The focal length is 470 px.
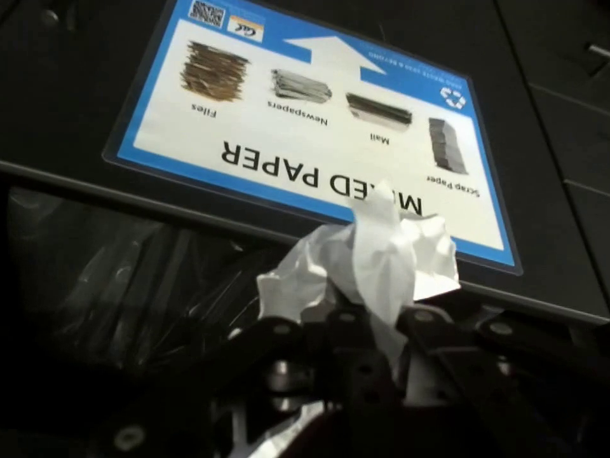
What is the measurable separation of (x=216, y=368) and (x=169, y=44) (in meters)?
0.30

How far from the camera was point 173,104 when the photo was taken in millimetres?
306

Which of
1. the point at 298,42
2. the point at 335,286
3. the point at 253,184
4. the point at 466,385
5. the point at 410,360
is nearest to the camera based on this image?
the point at 466,385

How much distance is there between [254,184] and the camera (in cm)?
29.5

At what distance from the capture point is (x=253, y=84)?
347 millimetres

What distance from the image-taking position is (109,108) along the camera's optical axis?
28.5cm

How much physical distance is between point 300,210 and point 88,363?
1.319 feet

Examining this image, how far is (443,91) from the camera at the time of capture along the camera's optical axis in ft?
1.45

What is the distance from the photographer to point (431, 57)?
1.542 feet

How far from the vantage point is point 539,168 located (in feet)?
1.40

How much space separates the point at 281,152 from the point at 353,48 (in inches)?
6.56

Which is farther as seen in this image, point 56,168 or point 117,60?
point 117,60

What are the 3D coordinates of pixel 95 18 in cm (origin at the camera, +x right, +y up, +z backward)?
(-14.9, 15.0, -32.4)

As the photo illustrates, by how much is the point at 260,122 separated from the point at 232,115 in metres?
0.02

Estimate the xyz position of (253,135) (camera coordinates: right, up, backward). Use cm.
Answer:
(-3.5, 6.4, -31.8)

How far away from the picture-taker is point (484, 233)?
0.35 m

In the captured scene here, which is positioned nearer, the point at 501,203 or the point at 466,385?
the point at 466,385

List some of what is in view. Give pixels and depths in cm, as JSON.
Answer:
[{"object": "crumpled white paper", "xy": [384, 255], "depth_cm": 14.9}]
